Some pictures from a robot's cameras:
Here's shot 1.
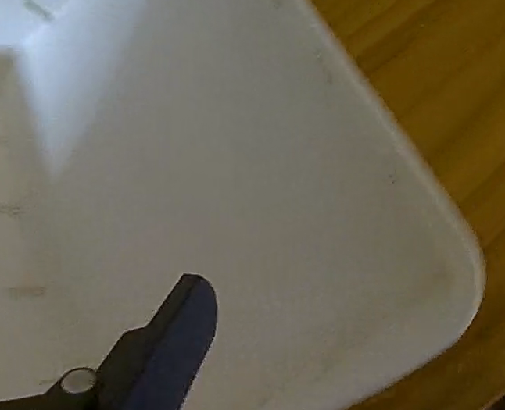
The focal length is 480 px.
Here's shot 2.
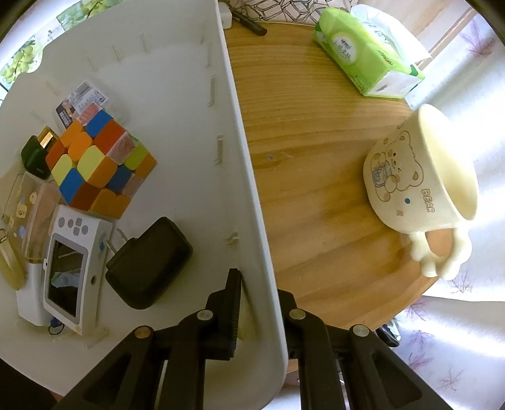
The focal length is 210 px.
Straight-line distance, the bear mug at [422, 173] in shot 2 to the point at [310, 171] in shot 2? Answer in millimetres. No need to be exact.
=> About 206 mm.
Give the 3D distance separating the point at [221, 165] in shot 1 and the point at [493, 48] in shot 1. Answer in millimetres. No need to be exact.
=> Just about 166 mm.
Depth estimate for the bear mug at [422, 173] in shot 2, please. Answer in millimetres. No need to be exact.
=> Its depth is about 224 mm.
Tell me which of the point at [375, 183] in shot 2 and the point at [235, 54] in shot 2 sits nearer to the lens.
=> The point at [375, 183] in shot 2, it seems.
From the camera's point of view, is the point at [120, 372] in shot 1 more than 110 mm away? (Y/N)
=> N
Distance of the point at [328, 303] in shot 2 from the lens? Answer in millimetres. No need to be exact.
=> The camera is 315 mm from the point at [328, 303] in shot 2.
